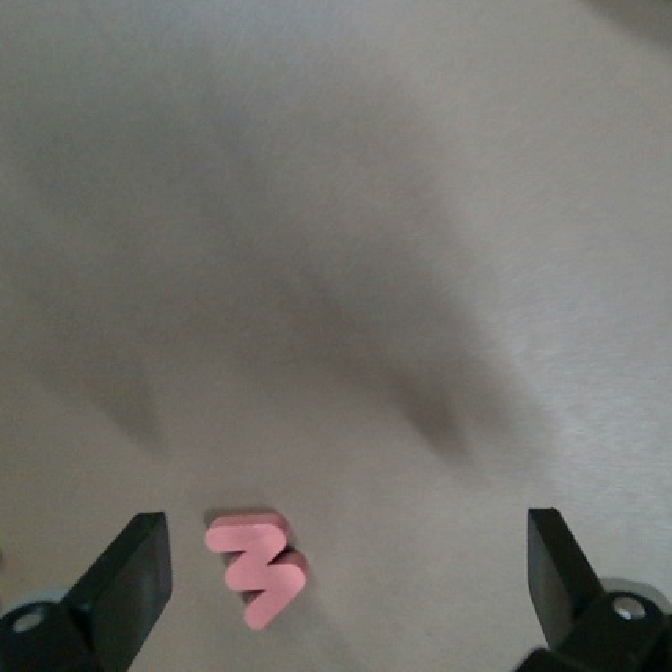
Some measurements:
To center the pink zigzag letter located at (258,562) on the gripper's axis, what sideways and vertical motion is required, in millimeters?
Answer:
Left: 29 mm, down: 24 mm.
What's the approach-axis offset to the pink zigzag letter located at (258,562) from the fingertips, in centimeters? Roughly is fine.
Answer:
2 cm.
